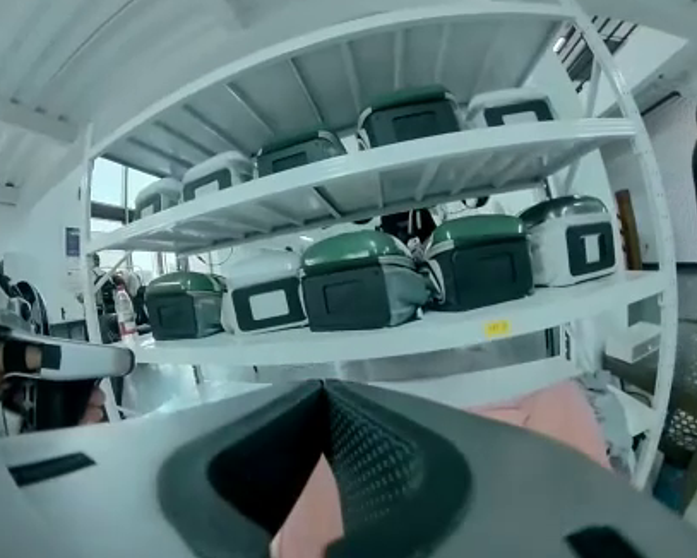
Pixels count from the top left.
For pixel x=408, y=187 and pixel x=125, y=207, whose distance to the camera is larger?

Pixel x=125, y=207

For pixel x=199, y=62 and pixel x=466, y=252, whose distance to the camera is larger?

Pixel x=199, y=62

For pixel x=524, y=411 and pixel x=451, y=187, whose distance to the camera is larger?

Pixel x=451, y=187

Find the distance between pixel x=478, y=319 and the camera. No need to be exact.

54 centimeters

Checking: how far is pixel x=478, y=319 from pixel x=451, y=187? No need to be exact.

62 centimeters

